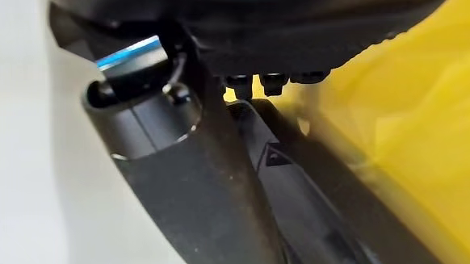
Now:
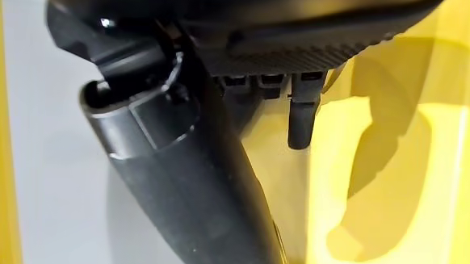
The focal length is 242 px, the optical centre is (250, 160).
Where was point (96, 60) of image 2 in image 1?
on the gripper
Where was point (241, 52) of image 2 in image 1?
on the gripper
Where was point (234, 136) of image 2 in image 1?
on the gripper
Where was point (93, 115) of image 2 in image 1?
on the gripper
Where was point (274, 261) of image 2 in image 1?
on the gripper
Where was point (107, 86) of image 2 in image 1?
on the gripper
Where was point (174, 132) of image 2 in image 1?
on the gripper
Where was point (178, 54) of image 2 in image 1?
on the gripper
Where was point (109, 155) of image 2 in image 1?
on the gripper
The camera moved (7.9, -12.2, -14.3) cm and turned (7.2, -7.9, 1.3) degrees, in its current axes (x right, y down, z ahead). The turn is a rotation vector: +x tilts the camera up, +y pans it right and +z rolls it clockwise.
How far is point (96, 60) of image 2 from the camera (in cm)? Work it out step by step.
Same point in image 1: it moves with the camera, so can't triangulate
Depth by eye ≈ 4.7 cm
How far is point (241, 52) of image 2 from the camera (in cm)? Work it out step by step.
Same point in image 1: it moves with the camera, so can't triangulate
Depth by eye ≈ 5.4 cm
